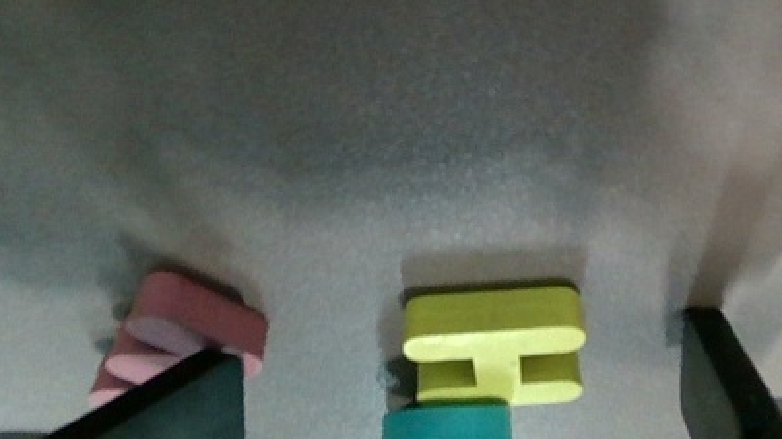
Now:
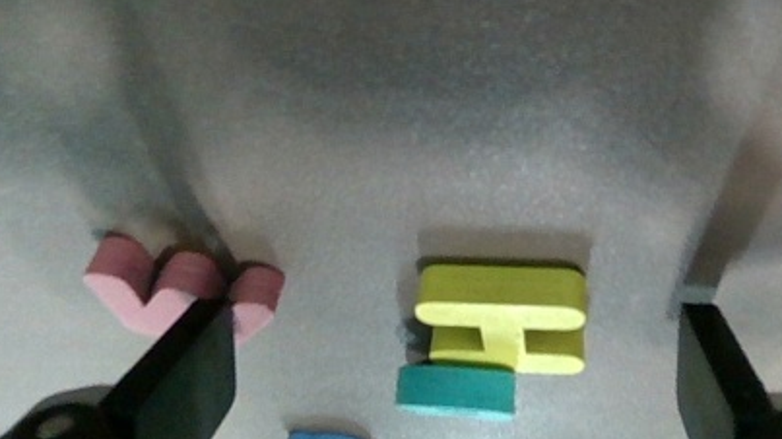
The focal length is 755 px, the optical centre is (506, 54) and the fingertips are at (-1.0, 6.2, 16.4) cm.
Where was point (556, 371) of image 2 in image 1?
[553, 399]
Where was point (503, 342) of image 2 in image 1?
[498, 373]
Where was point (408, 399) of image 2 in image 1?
out of view
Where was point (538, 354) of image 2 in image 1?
[534, 383]
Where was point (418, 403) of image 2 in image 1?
out of view
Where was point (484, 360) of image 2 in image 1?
[477, 395]
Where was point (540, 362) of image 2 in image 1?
[536, 391]
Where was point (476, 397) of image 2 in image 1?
[470, 437]
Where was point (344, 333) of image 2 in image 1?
[319, 384]
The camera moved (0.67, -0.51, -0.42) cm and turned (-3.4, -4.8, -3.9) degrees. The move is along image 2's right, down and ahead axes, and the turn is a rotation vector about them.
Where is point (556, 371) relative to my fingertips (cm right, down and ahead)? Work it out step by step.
Same point in image 1: (553, 399)
Lens distortion: small
With the camera's turn undone = (553, 399) rotated by (3.4, 4.8, 3.9) degrees = (593, 353)
Disparity in x = 593 − 556 = 37 px
Pixels from centre = 593 − 506 = 87 px
Depth = (focal length × move right − pixels from centre × move ahead) / disparity = (755 × 0.67 − 87 × (-0.42)) / 37 = (505.85 − (-36.54)) / 37 = 542.39 / 37 = 14.7 cm
Right of the camera = (x − centre x) × depth / focal length = (556 − 506) × 14.7 / 755 = 1.0 cm
Down from the camera = (y − centre y) × depth / focal length = (371 − 54) × 14.7 / 755 = 6.2 cm
Offset = (right, down, depth) − fingertips = (1.0, 6.2, 14.7) − (-1.0, 6.2, 16.4) = (2.0, 0.0, -1.7) cm
Is that point where the fingertips would close? maybe
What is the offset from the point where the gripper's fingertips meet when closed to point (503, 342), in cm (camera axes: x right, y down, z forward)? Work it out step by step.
Same point in image 1: (498, 373)
Lens distortion: small
With the camera's turn undone = (498, 373) rotated by (3.4, 4.8, 3.9) degrees = (541, 323)
Disparity in x = 541 − 503 = 38 px
Pixels from centre = 541 − 506 = 35 px
Depth = (focal length × move right − pixels from centre × move ahead) / disparity = (755 × 0.67 − 35 × (-0.42)) / 38 = (505.85 − (-14.7)) / 38 = 520.55 / 38 = 13.7 cm
Right of the camera = (x − centre x) × depth / focal length = (503 − 506) × 13.7 / 755 = -0.1 cm
Down from the camera = (y − centre y) × depth / focal length = (342 − 54) × 13.7 / 755 = 5.2 cm
Offset = (right, down, depth) − fingertips = (-0.1, 5.2, 13.7) − (-1.0, 6.2, 16.4) = (0.9, -1.0, -2.7) cm
Is that point where the fingertips would close? maybe
